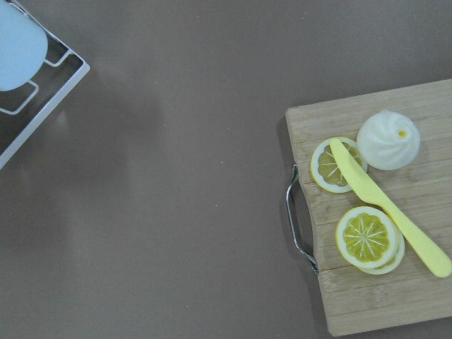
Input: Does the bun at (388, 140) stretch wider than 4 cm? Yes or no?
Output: Yes.
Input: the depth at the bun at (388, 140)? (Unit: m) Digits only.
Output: 0.311
